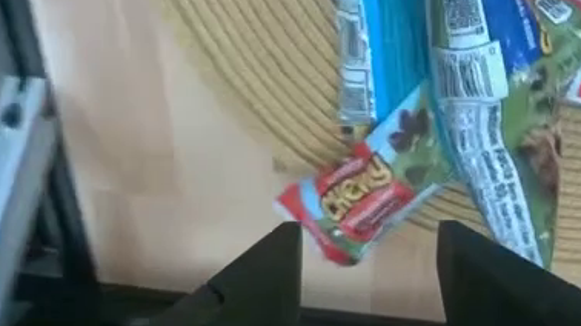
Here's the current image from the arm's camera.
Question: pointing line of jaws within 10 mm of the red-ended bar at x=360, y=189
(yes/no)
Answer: no

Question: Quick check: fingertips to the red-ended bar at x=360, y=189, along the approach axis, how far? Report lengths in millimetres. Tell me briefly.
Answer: Roughly 71 mm.

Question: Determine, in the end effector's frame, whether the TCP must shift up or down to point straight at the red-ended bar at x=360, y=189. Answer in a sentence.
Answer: Move down.

